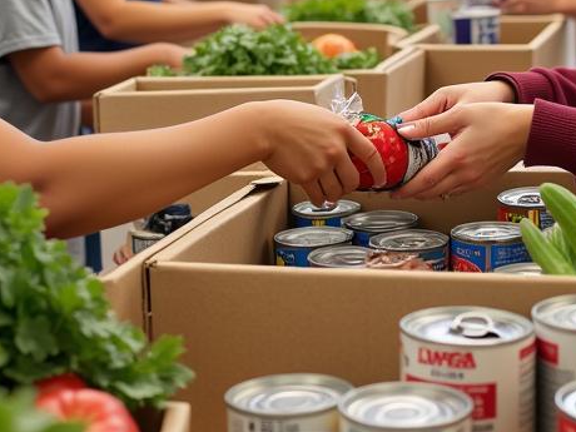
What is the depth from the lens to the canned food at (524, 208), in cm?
175.0
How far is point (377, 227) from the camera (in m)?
1.784
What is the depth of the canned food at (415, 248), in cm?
168.4
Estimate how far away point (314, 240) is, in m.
1.686
